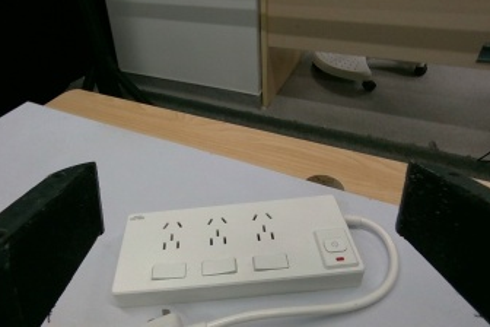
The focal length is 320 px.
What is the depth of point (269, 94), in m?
1.640
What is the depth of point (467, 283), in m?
0.074
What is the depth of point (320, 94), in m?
1.723
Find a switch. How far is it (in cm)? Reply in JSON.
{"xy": [220, 266], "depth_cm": 27.2}
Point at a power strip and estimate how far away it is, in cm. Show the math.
Pixel: (248, 250)
Edges: (118, 262), (352, 239)
Apparent size = sqrt((352 - 118)^2 + (262 - 239)^2) = 235 px
Physical size ≈ 21.1 cm
Depth = focal length * physical size / apparent size = 320 * 21.1 / 235 = 28.7 cm
